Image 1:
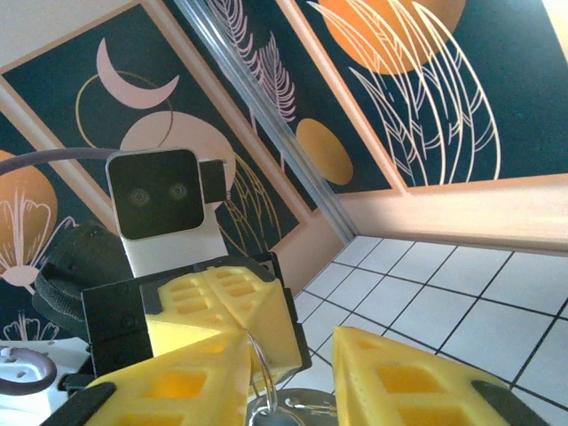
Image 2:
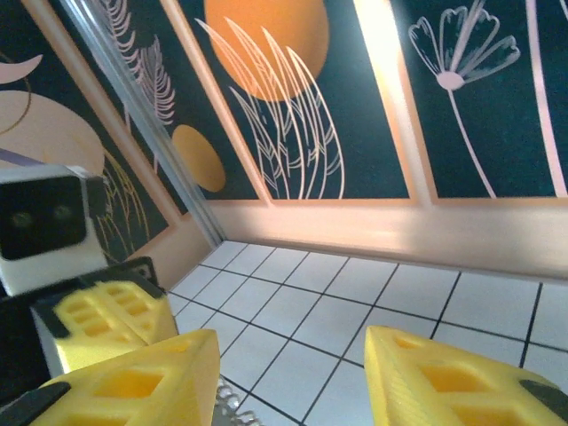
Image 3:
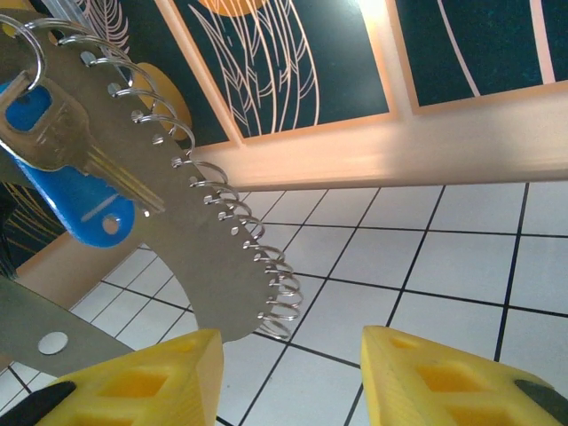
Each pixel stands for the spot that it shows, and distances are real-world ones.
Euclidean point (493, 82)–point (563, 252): 8.3 inches
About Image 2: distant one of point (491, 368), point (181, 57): Point (181, 57)
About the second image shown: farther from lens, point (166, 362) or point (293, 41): Point (293, 41)
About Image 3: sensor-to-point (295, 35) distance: 20.1 inches
